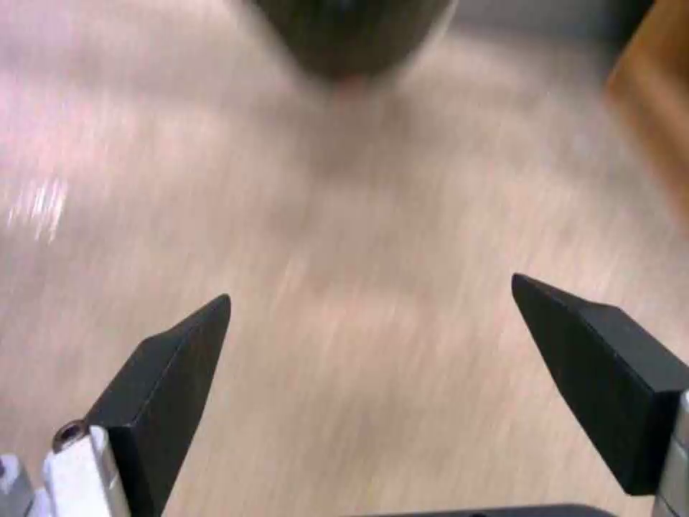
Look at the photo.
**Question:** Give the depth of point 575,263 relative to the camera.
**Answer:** about 51.6 cm

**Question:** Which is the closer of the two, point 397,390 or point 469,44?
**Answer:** point 397,390

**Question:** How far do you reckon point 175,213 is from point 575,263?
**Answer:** about 55.1 cm

